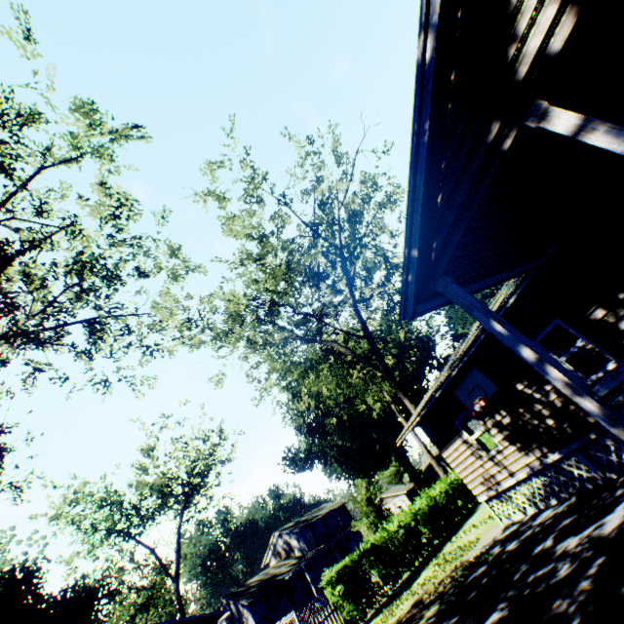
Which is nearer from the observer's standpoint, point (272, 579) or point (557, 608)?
point (557, 608)

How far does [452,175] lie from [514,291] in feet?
15.6

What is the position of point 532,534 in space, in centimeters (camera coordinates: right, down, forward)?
(621, 626, 877)

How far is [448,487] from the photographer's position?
2170 centimetres

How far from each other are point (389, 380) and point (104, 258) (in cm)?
1621

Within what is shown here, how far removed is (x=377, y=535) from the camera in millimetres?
16484

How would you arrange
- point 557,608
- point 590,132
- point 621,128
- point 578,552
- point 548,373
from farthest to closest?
point 578,552 → point 557,608 → point 548,373 → point 590,132 → point 621,128

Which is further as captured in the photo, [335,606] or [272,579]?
[272,579]

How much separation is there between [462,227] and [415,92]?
1.91 metres

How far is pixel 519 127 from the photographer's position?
366cm

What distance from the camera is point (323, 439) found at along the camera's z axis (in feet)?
159

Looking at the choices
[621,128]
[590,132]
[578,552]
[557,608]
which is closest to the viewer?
[621,128]

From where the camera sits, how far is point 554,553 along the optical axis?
6844 mm

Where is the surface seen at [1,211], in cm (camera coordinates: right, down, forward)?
(-1028, -334, 1033)

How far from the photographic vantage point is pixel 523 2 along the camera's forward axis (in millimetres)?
3318

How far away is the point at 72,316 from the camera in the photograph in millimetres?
14023

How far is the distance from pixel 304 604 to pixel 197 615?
17333 mm

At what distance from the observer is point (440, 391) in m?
11.0

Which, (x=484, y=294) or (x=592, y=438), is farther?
(x=484, y=294)

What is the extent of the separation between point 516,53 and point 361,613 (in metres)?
18.3

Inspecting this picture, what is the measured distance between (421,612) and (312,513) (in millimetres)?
47075

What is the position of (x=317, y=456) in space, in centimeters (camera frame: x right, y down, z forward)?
(79, 2129, 4588)

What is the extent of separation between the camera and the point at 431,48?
12.3 ft
